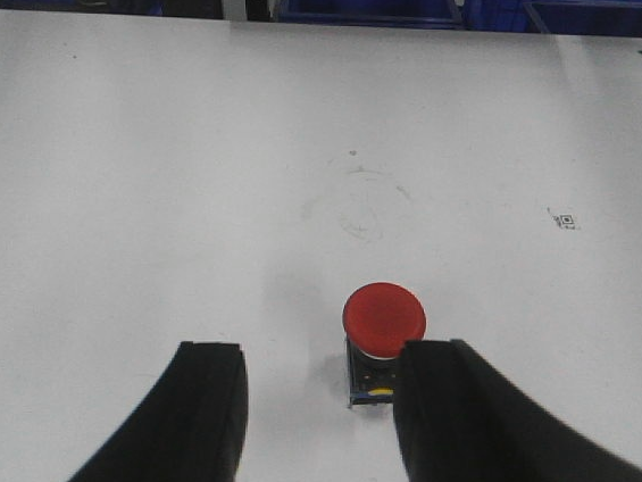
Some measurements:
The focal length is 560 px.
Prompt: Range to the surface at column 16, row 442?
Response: Roughly 292 mm.

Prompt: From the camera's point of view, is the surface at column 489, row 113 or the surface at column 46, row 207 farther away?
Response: The surface at column 489, row 113.

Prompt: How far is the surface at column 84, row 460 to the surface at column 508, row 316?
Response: Roughly 250 mm.

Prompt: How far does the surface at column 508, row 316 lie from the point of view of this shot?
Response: Roughly 347 mm.

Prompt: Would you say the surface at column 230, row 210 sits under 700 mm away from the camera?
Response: Yes.

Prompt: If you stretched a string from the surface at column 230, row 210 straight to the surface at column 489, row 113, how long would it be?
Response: Roughly 226 mm.

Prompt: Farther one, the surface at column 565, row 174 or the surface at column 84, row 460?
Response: The surface at column 565, row 174.

